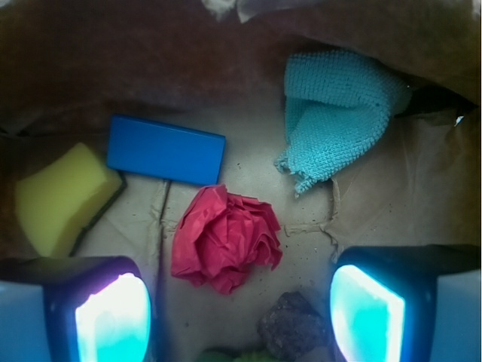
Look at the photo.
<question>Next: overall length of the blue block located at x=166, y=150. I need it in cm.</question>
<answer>About 6.1 centimetres</answer>
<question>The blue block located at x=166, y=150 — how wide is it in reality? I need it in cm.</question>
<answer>About 2.9 centimetres</answer>
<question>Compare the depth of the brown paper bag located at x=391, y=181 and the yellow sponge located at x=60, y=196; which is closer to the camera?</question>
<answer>The yellow sponge</answer>
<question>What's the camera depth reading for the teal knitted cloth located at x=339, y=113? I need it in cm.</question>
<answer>About 12.6 centimetres</answer>
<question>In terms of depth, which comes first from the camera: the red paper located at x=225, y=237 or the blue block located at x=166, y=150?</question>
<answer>The red paper</answer>
